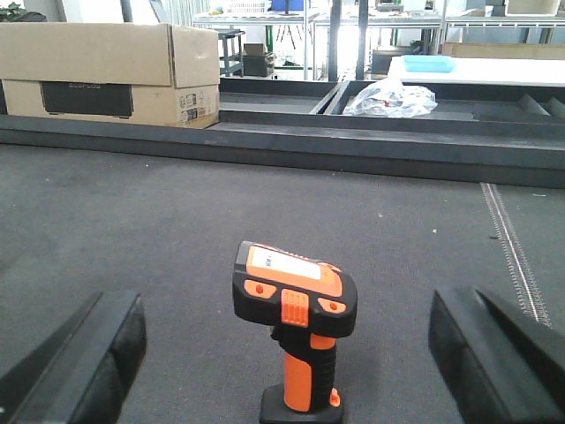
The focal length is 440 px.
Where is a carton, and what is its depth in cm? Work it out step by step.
Pixel: (106, 63)
Opposite edges: (108, 121), (110, 23)
Apparent size = √((110 − 108)² + (121 − 23)²) = 98 px
True size ≈ 22.8 cm
Distance = focal length × true size ÷ apparent size = 440 × 22.8 ÷ 98 = 102.4 cm
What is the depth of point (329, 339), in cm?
36.5
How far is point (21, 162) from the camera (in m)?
1.068
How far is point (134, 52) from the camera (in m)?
0.992
